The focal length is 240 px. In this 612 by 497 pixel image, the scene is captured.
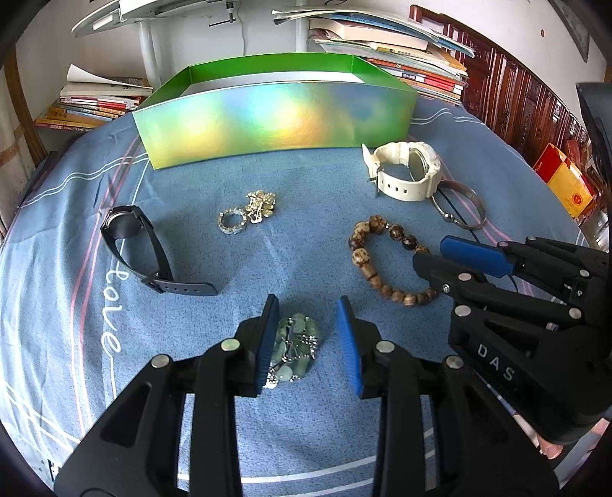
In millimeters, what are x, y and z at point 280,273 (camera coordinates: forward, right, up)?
(142, -15, -19)

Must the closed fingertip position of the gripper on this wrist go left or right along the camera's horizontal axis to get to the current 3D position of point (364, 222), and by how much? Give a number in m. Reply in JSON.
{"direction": "right", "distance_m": 0.042}

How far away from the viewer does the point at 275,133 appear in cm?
20.1

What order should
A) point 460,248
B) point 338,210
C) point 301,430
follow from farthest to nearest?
point 338,210, point 460,248, point 301,430

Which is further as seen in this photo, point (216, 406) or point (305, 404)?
point (305, 404)

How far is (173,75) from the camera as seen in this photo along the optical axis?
15.82 inches

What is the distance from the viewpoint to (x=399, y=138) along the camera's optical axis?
0.725 feet

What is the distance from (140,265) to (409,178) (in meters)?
0.239

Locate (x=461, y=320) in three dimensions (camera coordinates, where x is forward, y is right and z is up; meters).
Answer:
(0.071, 0.058, -0.029)

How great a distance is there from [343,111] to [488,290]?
0.185m

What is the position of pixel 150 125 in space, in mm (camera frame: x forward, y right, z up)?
(162, -142, 108)

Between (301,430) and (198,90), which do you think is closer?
(301,430)

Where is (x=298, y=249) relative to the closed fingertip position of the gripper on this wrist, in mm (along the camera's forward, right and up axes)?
(22, -4, 30)

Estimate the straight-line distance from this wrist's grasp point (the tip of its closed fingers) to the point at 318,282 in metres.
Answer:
0.016

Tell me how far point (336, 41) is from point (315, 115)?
25.1cm

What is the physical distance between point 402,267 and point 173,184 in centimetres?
20.5

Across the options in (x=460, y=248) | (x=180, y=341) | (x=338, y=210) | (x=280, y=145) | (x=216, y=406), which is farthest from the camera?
(x=280, y=145)

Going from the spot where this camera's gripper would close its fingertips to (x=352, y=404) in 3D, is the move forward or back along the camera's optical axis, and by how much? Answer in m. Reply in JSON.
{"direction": "back", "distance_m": 0.034}

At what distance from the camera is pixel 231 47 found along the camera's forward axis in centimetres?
39.6

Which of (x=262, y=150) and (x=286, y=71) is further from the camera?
(x=286, y=71)

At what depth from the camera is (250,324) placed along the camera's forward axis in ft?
0.308

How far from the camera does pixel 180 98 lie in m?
0.151

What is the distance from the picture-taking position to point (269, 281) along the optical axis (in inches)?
5.46

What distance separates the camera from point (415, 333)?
0.119 meters

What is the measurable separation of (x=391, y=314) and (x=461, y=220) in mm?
116

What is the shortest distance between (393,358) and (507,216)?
226 mm

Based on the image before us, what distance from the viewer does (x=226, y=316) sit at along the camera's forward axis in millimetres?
124
